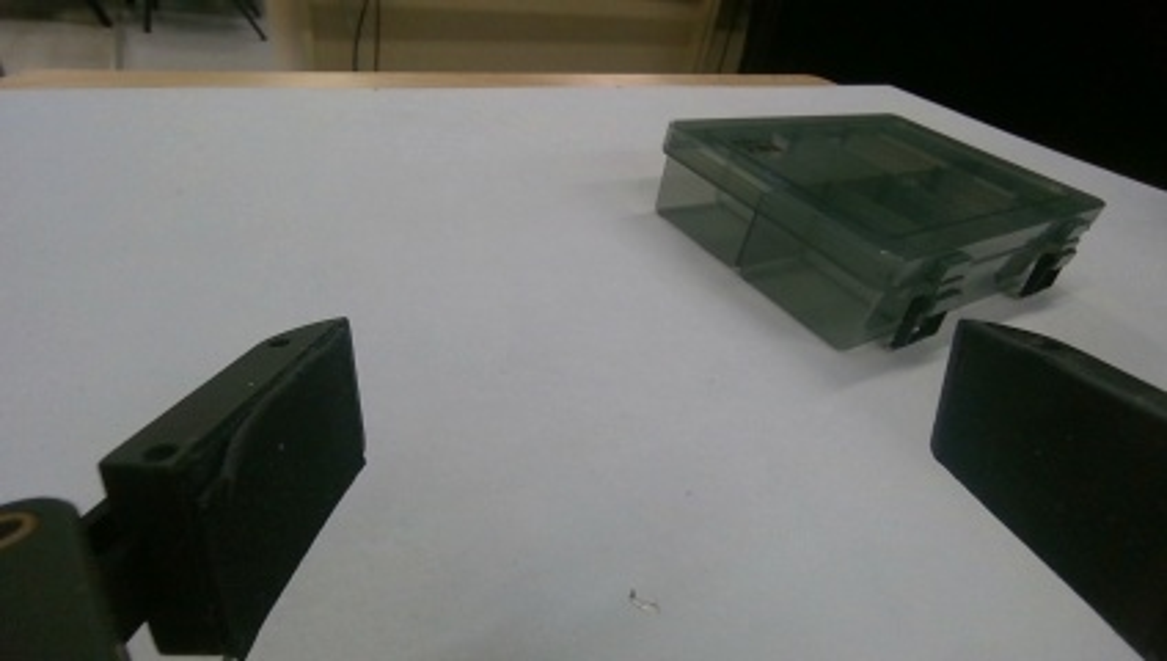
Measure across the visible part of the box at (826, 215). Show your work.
Actual span ≈ 20.6 cm
Edges: (664, 148), (1023, 296)
Span in pixels = √((1023 − 664)² + (296 − 148)²) = 388 px
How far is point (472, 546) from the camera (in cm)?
14.5
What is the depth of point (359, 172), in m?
0.291
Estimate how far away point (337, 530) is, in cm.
14.1
